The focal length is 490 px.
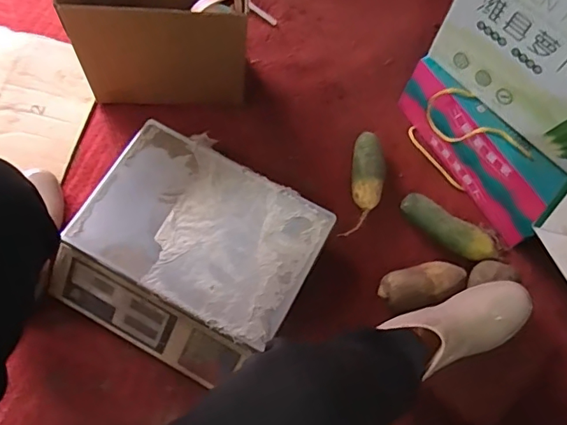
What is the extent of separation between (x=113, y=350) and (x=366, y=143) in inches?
20.82

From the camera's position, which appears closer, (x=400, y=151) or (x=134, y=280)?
(x=134, y=280)

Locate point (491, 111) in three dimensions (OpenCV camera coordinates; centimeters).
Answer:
(33.1, -16.1, 77.7)

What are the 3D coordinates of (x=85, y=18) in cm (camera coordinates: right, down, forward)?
(-27.1, -26.5, 66.8)

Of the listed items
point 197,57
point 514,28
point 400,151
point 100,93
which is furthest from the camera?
point 400,151

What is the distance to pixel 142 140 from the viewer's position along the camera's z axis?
760mm

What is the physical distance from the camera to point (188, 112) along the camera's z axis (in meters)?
0.888

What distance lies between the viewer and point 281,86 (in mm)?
947

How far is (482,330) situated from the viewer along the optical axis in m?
0.683

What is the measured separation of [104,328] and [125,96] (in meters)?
0.382

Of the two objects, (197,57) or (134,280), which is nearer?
(134,280)

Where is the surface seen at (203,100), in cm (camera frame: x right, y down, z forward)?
(-14.2, -20.0, 87.0)

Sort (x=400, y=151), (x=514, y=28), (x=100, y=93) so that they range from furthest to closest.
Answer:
1. (x=400, y=151)
2. (x=100, y=93)
3. (x=514, y=28)

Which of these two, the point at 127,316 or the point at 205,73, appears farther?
the point at 205,73

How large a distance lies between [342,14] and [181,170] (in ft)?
1.721

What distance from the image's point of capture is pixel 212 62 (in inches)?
30.54

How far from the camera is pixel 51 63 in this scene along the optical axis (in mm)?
894

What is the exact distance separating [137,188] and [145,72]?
0.603ft

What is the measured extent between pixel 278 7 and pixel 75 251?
648 mm

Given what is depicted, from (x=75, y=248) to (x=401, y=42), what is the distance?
71.3 cm

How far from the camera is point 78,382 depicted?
2.353 ft

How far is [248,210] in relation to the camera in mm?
729

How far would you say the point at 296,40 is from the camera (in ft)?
3.259
